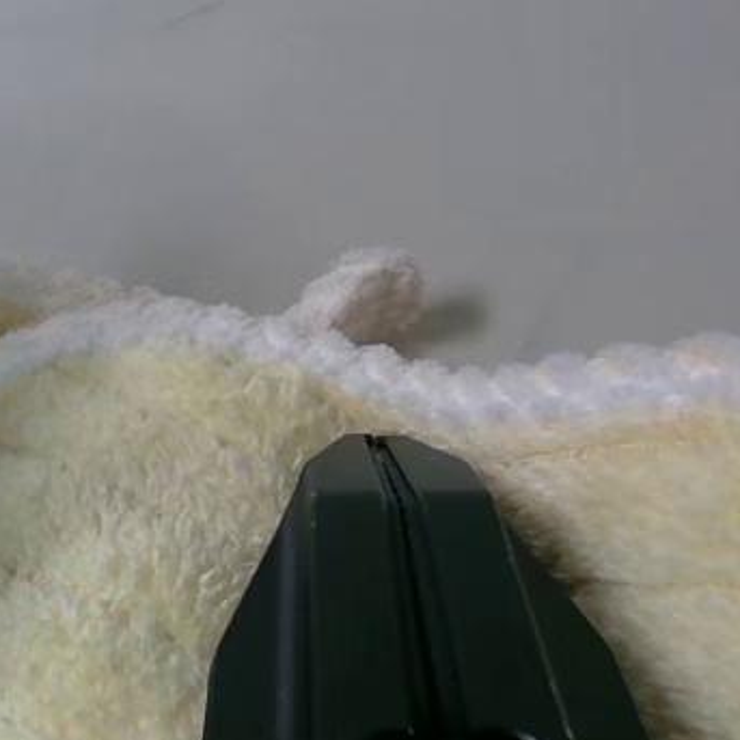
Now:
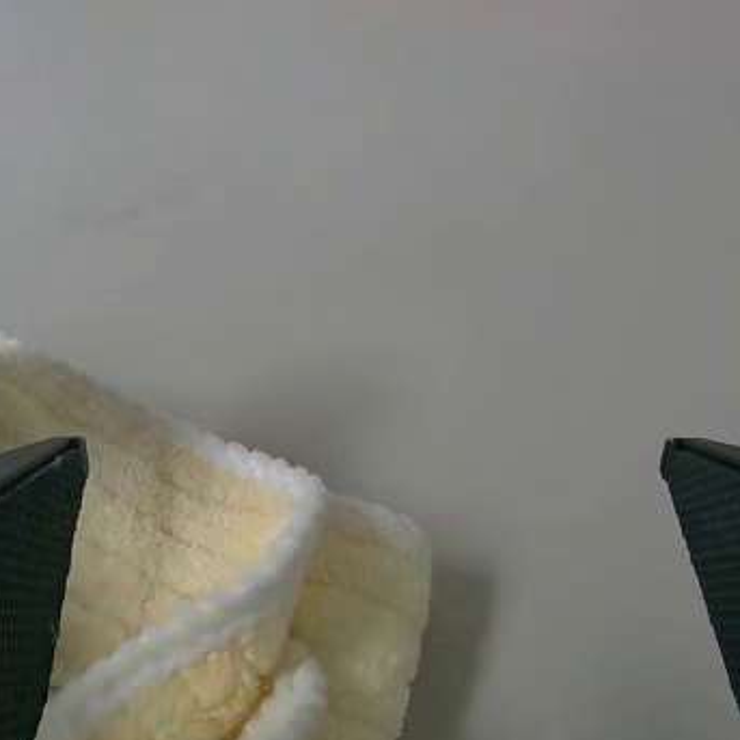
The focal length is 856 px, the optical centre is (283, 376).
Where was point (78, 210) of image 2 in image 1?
[112, 29]
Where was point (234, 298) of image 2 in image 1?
[371, 95]
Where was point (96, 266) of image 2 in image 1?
[140, 89]
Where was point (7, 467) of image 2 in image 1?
on the gripper
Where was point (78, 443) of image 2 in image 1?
on the gripper
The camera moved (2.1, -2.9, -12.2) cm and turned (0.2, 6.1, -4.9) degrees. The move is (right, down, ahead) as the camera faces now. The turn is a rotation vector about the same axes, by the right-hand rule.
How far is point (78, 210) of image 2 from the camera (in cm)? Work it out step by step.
Match in image 1: (112, 29)
Lens distortion: small
Without the rotation = (112, 29) rotated by (-0.2, -6.1, 4.9) degrees = (47, 6)
Shift in y = 6 - 210 = -204 px
Pixels from centre = 6 - 376 = -370 px
Depth = (focal length · move down - pixels from centre · move ahead) / shift = (856 · (-2.9) - (-370) · (-12.2)) / (-204) = (-2482.4 - 4514) / (-204) = -6996.4 / (-204) = 34.3 cm
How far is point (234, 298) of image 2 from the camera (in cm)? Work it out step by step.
Match in image 1: (371, 95)
Lens distortion: small
Without the rotation = (371, 95) rotated by (-0.2, -6.1, 4.9) degrees = (303, 105)
Shift in y = 105 - 298 = -193 px
Pixels from centre = 105 - 376 = -271 px
Depth = (focal length · move down - pixels from centre · move ahead) / shift = (856 · (-2.9) - (-271) · (-12.2)) / (-193) = (-2482.4 - 3306.2) / (-193) = -5788.6 / (-193) = 30.0 cm
